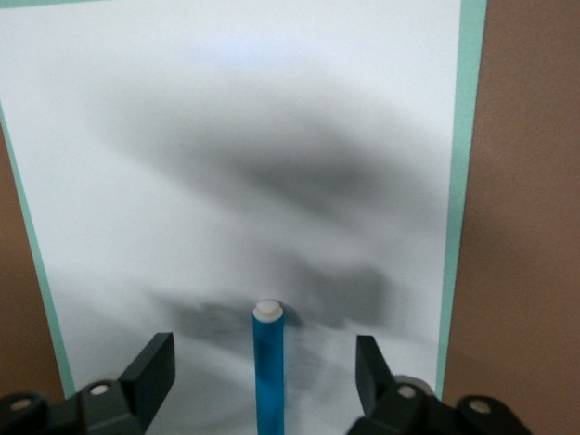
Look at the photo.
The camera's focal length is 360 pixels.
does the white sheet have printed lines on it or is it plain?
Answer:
plain, just shadows on it
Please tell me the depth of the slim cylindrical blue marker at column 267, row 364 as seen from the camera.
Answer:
18.4 centimeters
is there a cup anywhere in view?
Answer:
no, there's no cup
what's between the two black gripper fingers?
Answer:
a blue cylinder with a white tip
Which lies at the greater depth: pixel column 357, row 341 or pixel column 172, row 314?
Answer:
pixel column 172, row 314
